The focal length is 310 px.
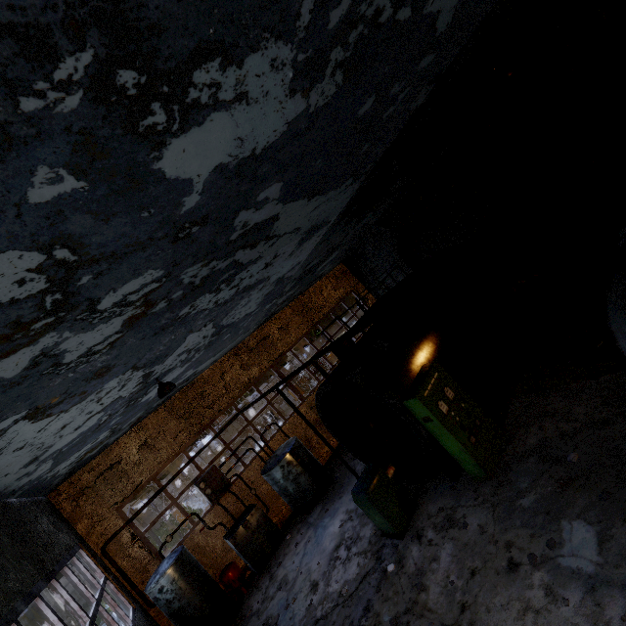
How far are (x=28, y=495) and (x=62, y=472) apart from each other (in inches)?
33.8

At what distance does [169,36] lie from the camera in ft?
5.85

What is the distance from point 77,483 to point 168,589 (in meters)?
4.55

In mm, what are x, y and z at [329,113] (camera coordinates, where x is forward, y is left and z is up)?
(3836, -198, 2439)

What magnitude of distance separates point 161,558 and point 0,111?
13143 mm

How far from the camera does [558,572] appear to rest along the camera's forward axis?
4.62 m

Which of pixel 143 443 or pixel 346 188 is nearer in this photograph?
pixel 346 188

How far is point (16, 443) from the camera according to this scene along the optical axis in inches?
190

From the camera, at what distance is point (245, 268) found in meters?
6.31

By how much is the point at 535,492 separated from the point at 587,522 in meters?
1.03

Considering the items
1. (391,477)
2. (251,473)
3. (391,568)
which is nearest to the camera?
(391,568)

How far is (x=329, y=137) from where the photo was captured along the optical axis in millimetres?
4359

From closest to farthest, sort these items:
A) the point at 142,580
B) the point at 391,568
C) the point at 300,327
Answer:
the point at 391,568 < the point at 142,580 < the point at 300,327

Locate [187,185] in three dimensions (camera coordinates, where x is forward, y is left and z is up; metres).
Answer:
(2.93, 1.18, 1.20)

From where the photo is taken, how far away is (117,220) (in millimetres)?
2635

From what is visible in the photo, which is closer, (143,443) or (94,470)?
(94,470)

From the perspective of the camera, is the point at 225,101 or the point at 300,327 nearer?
the point at 225,101

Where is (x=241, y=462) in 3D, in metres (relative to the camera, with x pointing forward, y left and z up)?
(13.09, 3.01, -6.24)

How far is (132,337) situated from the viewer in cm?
488

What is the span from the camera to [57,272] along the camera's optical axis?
102 inches

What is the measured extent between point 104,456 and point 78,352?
9.63 meters

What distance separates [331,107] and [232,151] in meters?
1.52

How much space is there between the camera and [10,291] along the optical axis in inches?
94.3
